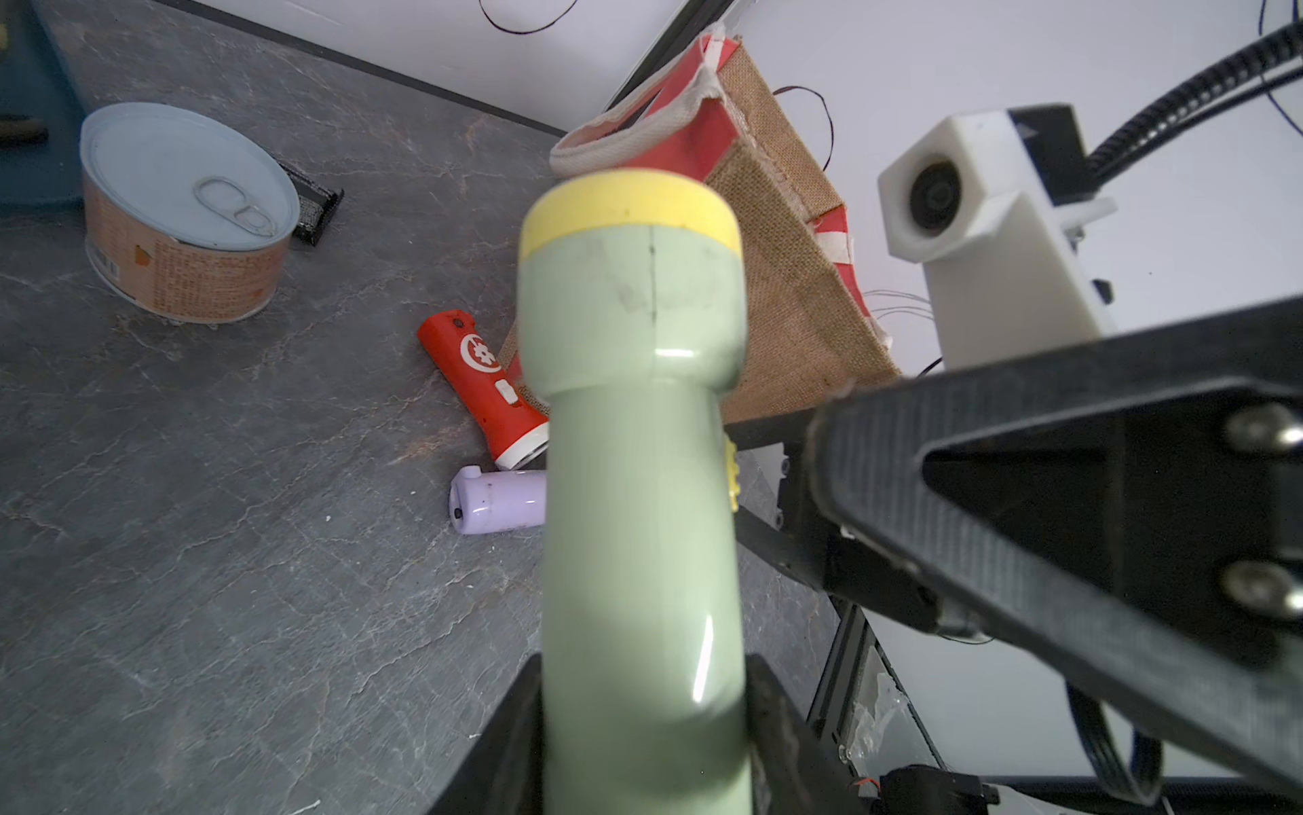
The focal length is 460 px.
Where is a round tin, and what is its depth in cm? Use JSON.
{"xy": [184, 210], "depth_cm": 20.8}
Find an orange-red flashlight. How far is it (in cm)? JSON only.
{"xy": [486, 386], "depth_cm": 31.9}
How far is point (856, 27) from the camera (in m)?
0.510
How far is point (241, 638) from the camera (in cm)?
20.8
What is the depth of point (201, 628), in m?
0.201
